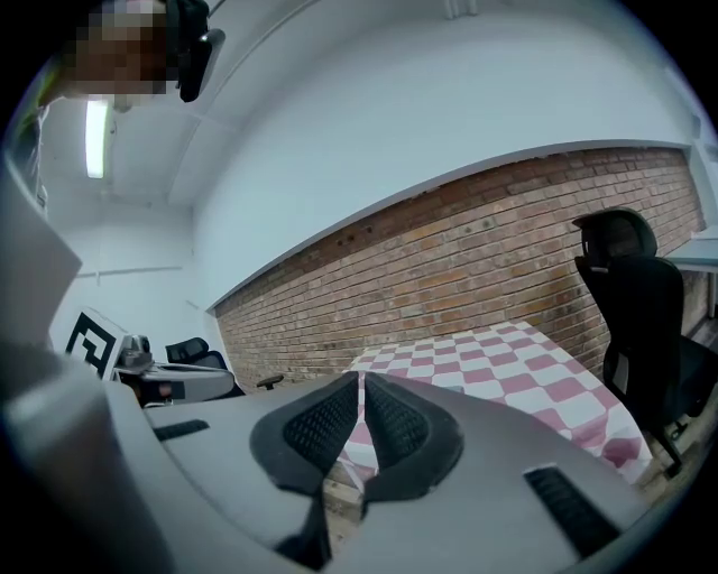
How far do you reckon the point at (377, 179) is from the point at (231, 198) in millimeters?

1474 millimeters

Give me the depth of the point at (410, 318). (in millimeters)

816 millimeters

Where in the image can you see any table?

(506, 364)

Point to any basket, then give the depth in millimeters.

basket not visible

